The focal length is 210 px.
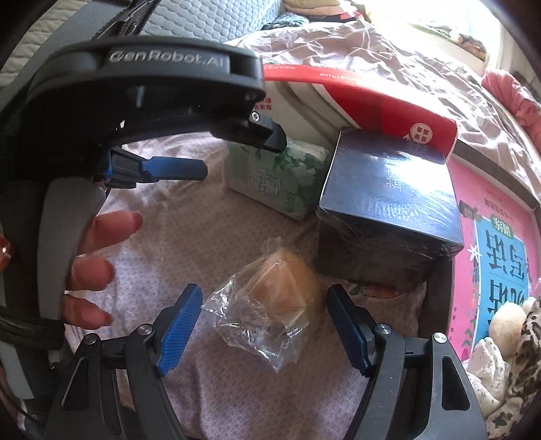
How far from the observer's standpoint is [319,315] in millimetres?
110

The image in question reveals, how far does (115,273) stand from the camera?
140mm

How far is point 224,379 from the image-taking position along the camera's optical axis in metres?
0.098

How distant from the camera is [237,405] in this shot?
0.295ft

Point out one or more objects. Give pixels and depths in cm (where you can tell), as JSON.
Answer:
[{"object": "clear bag", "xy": [271, 291]}, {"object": "dark tray", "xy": [438, 302], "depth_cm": 8.6}, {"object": "dark blue box", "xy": [392, 193], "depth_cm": 8.3}, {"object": "green pack", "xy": [277, 179], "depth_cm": 13.1}, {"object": "plush toy", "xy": [507, 338]}]

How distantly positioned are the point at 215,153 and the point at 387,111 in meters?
0.161

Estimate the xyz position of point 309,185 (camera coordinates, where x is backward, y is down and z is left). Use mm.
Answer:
(-122, -28, -26)

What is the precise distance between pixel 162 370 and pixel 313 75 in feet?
0.601

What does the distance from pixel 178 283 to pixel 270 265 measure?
0.074 metres

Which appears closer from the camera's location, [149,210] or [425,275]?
[425,275]

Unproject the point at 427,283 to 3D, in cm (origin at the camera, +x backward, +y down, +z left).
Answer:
(-10.8, 3.5, -10.9)

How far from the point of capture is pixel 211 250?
5.78 inches

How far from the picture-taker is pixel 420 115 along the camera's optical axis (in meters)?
0.090

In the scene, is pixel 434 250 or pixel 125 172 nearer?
pixel 434 250

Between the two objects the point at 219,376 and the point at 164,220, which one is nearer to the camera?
the point at 219,376

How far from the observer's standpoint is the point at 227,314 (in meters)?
0.102

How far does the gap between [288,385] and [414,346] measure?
7.2 centimetres

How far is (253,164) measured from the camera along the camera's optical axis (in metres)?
0.133
